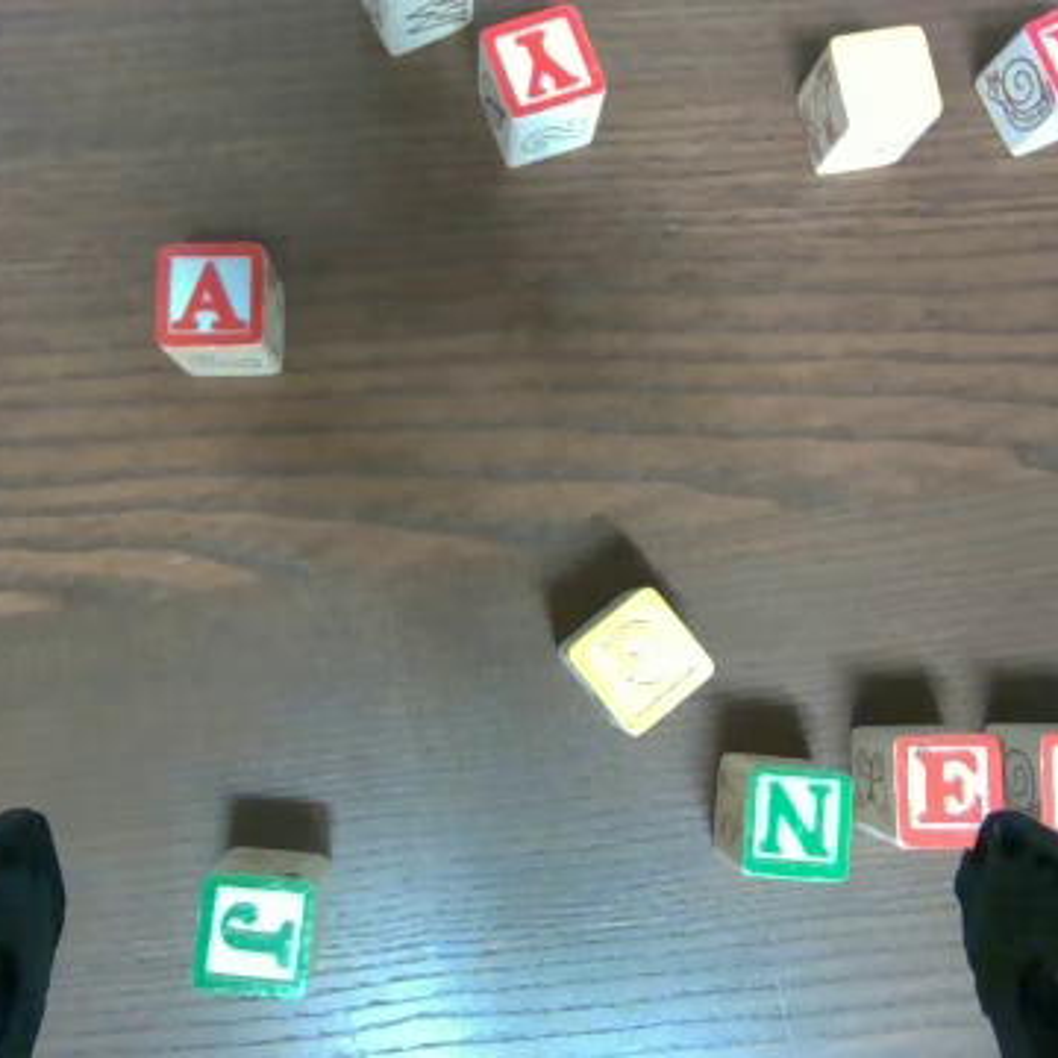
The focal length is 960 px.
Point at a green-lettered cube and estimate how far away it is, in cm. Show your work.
Pixel: (257, 927)
Edge pixels: (199, 915), (319, 930)
Size in the image = √((319 − 199)² + (930 − 915)²) = 121 px
Actual size ≈ 3.1 cm
Depth = focal length × actual size / size in the image = 960 × 3.1 / 121 = 24.6 cm
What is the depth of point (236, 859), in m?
0.267
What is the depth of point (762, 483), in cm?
29.9
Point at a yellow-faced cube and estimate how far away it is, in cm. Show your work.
Pixel: (636, 659)
Edge pixels: (600, 615), (674, 703)
Size in the image = √((674 − 600)² + (703 − 615)²) = 115 px
Actual size ≈ 3.1 cm
Depth = focal length × actual size / size in the image = 960 × 3.1 / 115 = 25.9 cm
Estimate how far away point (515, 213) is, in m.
0.304
